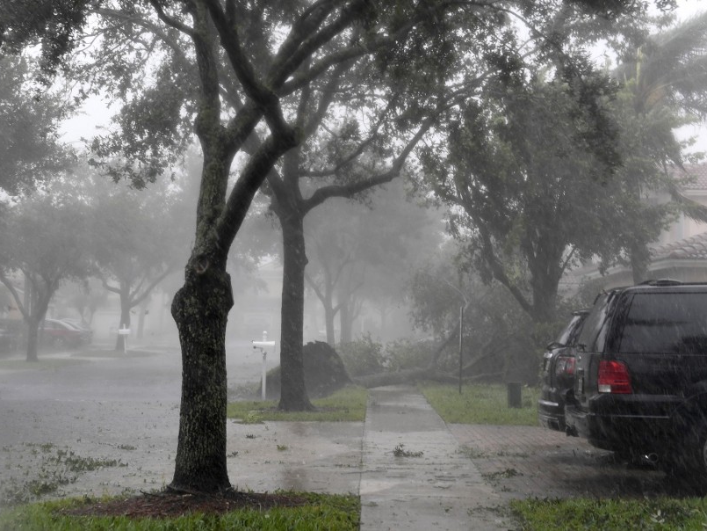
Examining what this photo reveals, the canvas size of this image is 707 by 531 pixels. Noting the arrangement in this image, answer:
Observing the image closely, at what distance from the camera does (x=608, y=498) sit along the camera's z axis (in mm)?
7752

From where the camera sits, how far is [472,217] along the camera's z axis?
20.9 metres

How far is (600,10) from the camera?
33.4 feet

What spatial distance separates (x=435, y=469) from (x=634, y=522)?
2.94 metres

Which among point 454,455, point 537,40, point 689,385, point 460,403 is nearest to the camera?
point 689,385

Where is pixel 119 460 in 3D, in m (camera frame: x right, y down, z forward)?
(-2.72, 2.25, 9.85)

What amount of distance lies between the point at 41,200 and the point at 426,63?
1073 inches

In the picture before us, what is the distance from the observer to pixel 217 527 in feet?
19.8

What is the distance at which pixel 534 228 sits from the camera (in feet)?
65.7

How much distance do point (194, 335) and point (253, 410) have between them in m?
8.87

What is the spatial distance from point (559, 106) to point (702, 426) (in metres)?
9.05

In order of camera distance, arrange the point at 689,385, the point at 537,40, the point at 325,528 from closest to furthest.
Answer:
the point at 325,528 → the point at 689,385 → the point at 537,40

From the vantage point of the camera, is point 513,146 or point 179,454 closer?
point 179,454

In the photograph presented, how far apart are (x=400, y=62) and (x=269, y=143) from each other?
413 centimetres

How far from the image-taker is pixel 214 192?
7734 mm

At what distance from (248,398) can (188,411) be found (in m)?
13.0

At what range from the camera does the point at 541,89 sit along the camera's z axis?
16.2m

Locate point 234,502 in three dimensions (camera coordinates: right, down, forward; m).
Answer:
(-0.96, 1.91, 6.86)

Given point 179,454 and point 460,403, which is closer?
point 179,454

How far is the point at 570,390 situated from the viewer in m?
9.38

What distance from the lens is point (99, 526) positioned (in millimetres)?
6055

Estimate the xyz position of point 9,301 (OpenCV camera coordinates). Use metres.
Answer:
(-20.09, 2.13, 49.65)

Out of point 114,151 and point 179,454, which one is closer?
point 179,454
